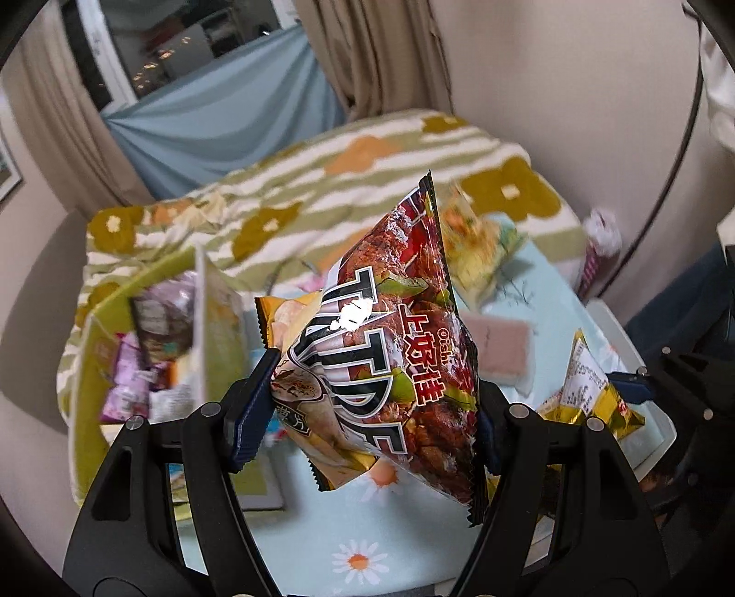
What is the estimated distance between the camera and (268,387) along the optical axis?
0.299 feet

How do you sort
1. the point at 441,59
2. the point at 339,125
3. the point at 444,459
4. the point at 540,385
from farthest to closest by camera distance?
the point at 339,125 → the point at 441,59 → the point at 540,385 → the point at 444,459

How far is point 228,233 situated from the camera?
854 millimetres

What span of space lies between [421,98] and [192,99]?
1.19m

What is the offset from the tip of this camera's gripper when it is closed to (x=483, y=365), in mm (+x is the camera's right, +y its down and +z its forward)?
(107, 42, 104)

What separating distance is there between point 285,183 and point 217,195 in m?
0.30

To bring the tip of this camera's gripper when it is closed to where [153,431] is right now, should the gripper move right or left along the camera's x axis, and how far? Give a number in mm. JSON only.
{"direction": "left", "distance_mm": 66}

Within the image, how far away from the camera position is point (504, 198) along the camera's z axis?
652 millimetres

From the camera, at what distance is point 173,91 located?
930 mm

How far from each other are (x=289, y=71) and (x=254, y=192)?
28.85 inches

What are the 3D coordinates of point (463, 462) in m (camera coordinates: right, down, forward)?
(0.030, 0.056, 0.071)

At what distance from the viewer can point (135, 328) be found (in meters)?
0.23

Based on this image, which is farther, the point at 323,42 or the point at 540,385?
the point at 323,42

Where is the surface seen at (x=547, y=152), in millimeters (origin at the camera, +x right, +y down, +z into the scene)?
(650, -464, 784)

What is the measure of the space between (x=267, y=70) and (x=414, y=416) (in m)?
1.55

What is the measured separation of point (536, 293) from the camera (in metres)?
0.29

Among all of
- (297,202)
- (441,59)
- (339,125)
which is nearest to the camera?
(297,202)

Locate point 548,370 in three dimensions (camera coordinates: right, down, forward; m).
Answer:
(0.186, 0.092, 0.237)

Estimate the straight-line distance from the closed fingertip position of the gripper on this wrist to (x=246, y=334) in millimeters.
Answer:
272

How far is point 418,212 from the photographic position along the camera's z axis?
3.67 inches

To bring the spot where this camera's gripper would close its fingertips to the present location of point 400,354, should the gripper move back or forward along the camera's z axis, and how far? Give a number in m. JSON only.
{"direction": "back", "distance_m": 0.052}

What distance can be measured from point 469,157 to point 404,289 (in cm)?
87.2

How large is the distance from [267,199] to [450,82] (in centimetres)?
106.4

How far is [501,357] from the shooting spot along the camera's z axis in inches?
9.23

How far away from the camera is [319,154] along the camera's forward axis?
0.99 meters

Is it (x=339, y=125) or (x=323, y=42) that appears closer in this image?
(x=323, y=42)
